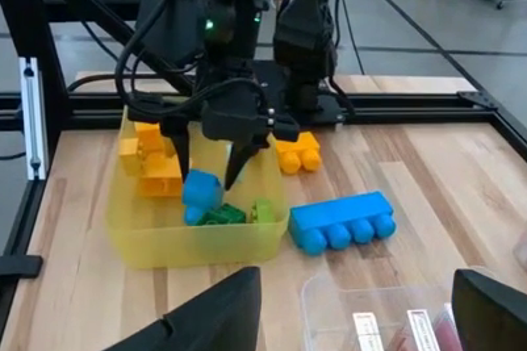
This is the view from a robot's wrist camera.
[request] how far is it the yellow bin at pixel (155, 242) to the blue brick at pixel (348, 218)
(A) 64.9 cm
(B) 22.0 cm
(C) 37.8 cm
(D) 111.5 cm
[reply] B
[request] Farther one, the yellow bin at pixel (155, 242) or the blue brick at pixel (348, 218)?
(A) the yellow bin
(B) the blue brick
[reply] B
